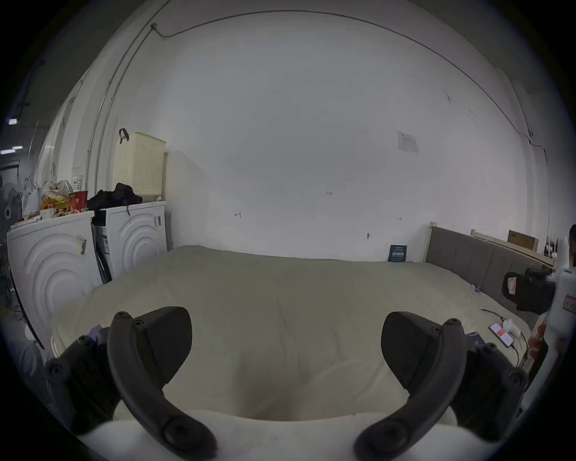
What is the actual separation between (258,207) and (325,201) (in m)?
0.476

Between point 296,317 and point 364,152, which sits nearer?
point 296,317

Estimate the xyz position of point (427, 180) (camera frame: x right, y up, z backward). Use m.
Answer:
(1.193, 0.434, -1.093)

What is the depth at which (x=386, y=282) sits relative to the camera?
2.660 feet

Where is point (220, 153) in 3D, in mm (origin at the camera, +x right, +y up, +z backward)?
(-511, 585, -1131)

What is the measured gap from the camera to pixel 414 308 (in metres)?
0.544

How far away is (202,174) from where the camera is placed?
116.3 centimetres

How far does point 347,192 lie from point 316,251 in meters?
0.485

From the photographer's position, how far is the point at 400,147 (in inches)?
41.88

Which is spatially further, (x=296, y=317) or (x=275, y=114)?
(x=275, y=114)

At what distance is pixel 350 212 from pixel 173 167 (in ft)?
4.811

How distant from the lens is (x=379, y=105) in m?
1.003

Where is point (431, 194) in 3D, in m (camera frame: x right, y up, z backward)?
(1.236, 0.315, -1.112)

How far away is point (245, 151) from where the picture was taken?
112.4 centimetres

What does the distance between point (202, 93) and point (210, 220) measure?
1.134m

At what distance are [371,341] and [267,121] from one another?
1.388m

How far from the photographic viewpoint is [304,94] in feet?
3.357

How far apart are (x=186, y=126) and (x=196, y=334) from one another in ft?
4.895

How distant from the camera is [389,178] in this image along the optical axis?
1.117 m

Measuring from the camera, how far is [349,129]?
106.3cm
